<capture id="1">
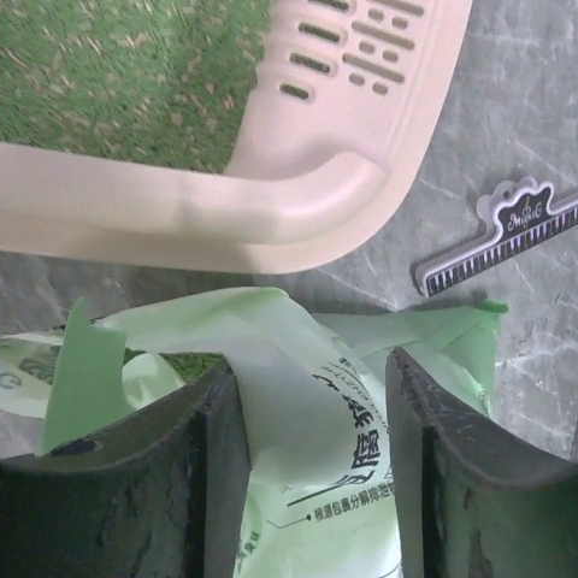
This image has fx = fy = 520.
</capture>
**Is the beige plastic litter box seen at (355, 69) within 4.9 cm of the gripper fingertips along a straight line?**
no

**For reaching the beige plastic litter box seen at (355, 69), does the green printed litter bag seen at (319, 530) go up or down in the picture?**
up

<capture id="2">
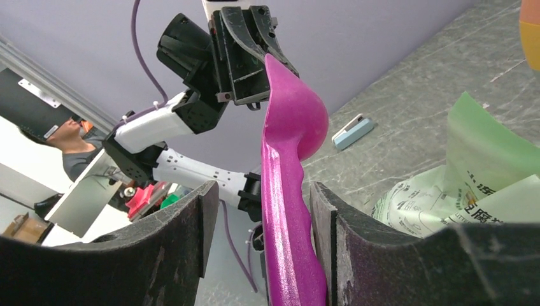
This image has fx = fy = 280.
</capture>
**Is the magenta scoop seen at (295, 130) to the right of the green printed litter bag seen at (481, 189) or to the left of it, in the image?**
left

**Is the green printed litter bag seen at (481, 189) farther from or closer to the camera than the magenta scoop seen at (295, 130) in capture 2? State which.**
farther

